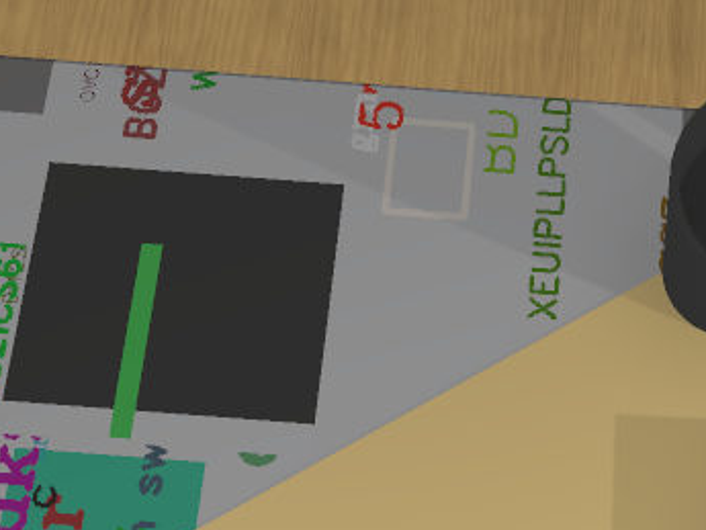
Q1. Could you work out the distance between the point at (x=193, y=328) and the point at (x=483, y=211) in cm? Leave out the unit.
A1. 12.1

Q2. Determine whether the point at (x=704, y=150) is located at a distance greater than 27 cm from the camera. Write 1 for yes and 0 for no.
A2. 1

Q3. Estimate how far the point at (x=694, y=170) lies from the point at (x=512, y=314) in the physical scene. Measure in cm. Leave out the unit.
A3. 9.9

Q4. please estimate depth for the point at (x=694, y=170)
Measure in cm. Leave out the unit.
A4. 43.3

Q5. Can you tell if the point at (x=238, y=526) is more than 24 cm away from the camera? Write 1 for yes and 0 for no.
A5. 1

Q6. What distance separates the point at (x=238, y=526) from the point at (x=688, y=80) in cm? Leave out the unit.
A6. 80.4

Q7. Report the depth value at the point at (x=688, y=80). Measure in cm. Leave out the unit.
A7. 115.8

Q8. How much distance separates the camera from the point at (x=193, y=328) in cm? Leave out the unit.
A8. 50.9

